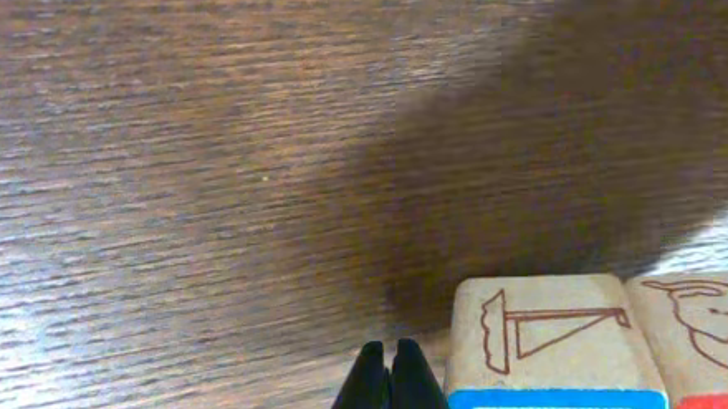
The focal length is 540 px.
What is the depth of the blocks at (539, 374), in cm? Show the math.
Physical size ≈ 3.0 cm
Edge pixels: (447, 374), (659, 374)
Size in the image = 659 − 447 = 212 px
Depth = focal length × physical size ÷ size in the image = 540 × 3.0 ÷ 212 = 7.6 cm
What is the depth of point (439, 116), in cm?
9.4
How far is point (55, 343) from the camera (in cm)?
9.0
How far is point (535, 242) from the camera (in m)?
0.105
